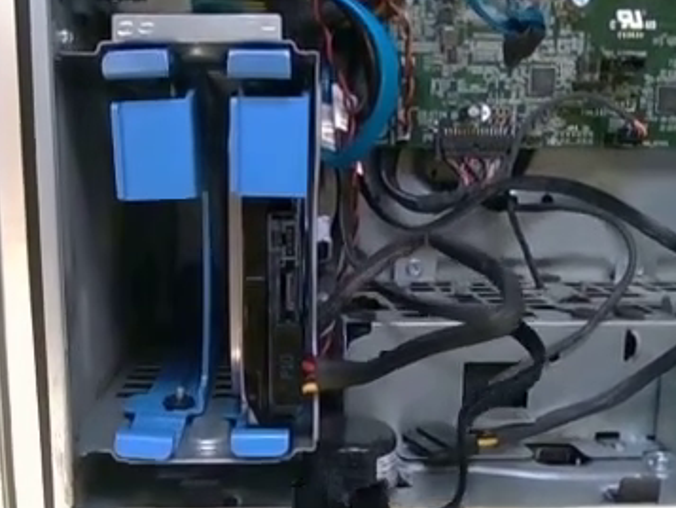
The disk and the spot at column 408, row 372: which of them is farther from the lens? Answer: the spot at column 408, row 372
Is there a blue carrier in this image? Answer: yes
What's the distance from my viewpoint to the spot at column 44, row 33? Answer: approximately 18 cm
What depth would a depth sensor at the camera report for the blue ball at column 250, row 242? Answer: I'd need a view that shows the blue ball, and this one doesn't.
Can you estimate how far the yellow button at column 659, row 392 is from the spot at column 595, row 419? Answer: I don't see any yellow button in this image.
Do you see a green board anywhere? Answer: yes
